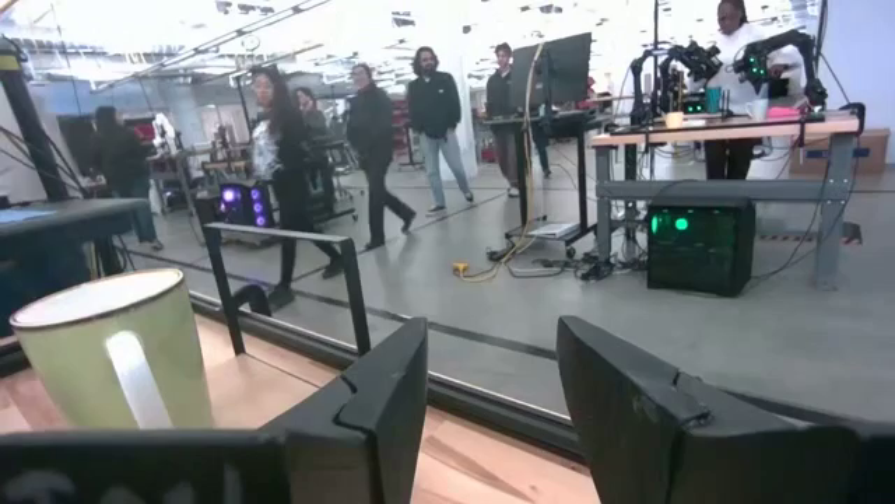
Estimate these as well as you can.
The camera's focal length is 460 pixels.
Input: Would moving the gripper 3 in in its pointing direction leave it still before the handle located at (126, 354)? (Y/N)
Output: Y
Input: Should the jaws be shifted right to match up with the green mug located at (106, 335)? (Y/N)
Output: N
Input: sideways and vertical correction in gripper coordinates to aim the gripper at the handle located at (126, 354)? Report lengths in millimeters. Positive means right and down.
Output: [-196, 89]
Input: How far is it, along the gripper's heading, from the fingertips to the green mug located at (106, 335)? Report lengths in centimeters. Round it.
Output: 14
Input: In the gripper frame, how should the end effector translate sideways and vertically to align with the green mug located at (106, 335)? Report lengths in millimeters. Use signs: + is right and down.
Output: [-215, 84]
